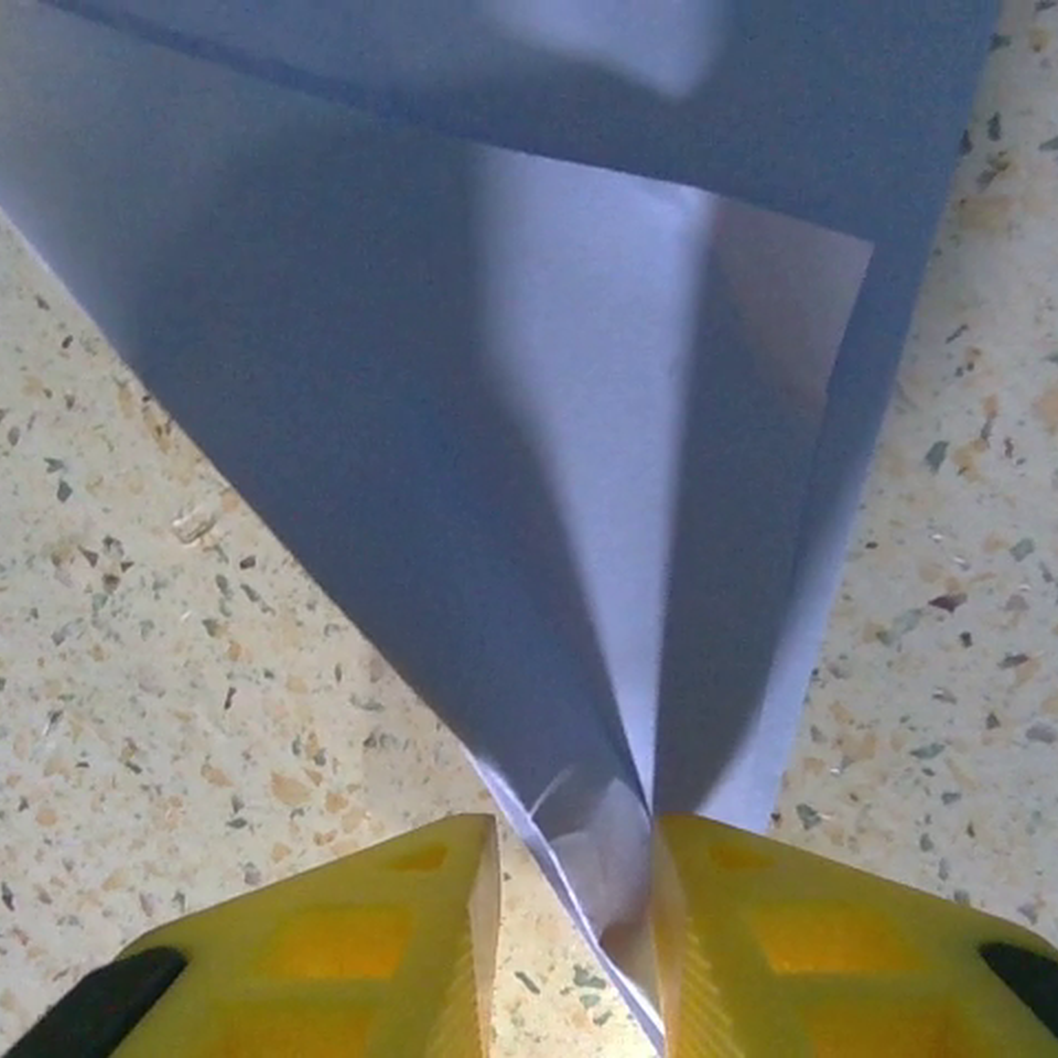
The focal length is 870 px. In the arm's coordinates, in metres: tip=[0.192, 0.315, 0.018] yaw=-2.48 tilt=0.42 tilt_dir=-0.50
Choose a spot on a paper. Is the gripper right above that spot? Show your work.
Paper: at (521, 296)
Spot straight below the gripper: (578, 845)
Offset right in the picture ≈ -0.005 m
Offset up in the picture ≈ 0.059 m
Picture right, in the arm's axes = (cos(yaw), sin(yaw)) = (cos(-2.48), sin(-2.48)) = (-0.789, -0.614)
Picture up, in the arm's axes = (-sin(yaw), cos(yaw)) = (0.614, -0.789)
Move = offset right × picture right + offset up × picture up = -0.005 × (-0.789, -0.614) + 0.059 × (0.614, -0.789) = (0.040, -0.043) m
Target = tip + move = (0.192, 0.315) + (0.040, -0.043) = (0.232, 0.272) m
Distance to move = √(0.040² + (-0.043)²) = 0.059 m
Lined up (within 0.02 m)? 0.059 ≥ 0.02, so no
